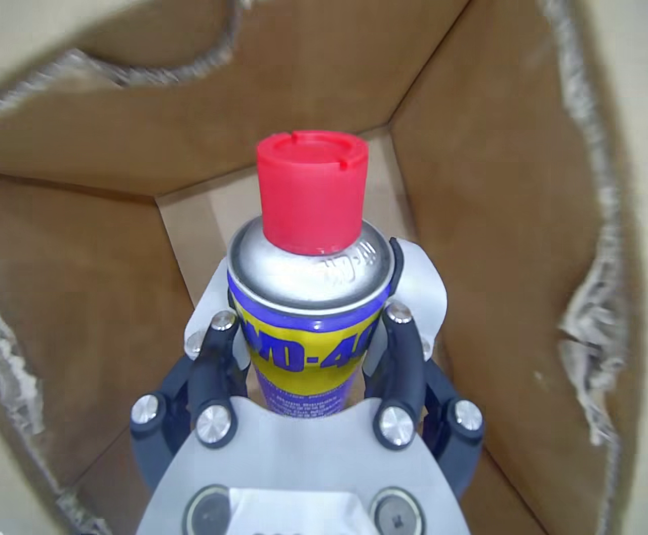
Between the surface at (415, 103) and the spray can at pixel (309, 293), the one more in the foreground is the spray can at pixel (309, 293).
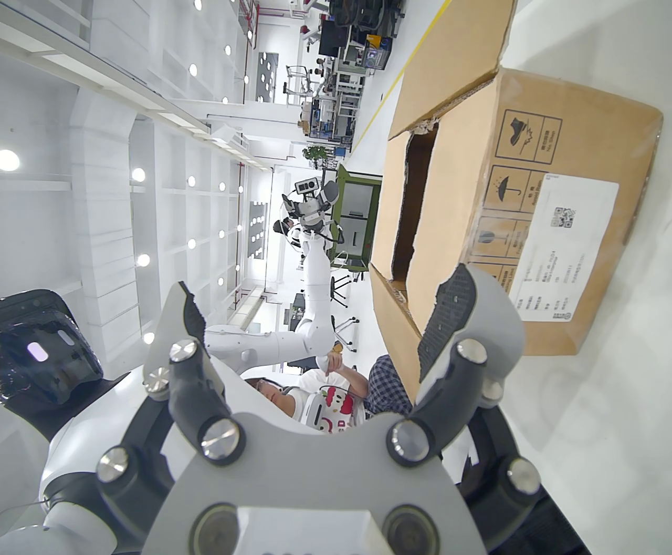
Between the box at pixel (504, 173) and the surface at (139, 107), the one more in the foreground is the box at pixel (504, 173).
